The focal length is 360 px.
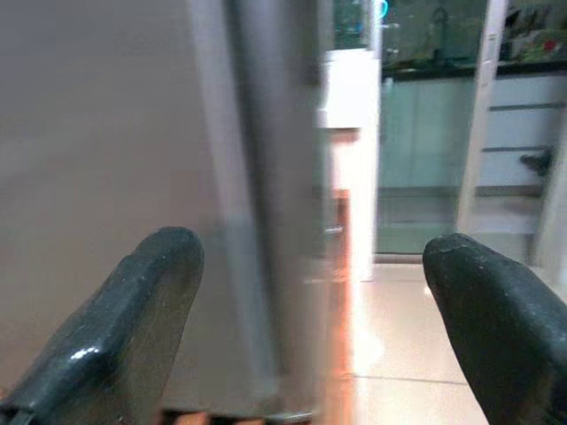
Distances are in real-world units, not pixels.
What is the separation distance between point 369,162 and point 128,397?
3.788 ft

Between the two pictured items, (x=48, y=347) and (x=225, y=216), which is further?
(x=225, y=216)

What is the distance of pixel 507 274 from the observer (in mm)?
71

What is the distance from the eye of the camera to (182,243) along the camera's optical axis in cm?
8.4

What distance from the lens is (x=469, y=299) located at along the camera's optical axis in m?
0.076

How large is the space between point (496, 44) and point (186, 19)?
50.98 inches

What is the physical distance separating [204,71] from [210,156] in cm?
2.9

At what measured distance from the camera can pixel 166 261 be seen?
0.247 ft

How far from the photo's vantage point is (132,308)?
0.200 feet

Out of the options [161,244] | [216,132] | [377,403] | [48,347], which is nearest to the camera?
[48,347]

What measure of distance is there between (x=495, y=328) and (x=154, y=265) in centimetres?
6.6

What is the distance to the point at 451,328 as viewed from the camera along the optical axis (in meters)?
0.083

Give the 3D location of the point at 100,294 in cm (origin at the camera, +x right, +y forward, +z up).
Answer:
(-3.3, 6.5, -1.5)

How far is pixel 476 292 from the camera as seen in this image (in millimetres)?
75

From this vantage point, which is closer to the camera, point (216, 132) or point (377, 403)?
point (216, 132)

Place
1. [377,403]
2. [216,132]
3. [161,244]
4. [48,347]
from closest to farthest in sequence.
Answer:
1. [48,347]
2. [161,244]
3. [216,132]
4. [377,403]

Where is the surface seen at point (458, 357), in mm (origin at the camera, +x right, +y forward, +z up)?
(39, 82, -33)

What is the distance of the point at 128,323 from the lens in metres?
0.059

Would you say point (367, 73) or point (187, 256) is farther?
point (367, 73)

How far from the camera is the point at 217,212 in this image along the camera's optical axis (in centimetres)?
14.1

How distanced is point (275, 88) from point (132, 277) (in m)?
0.091

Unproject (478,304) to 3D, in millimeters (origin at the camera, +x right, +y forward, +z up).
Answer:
(39, 73, -19)

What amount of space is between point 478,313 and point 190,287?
6.4 cm
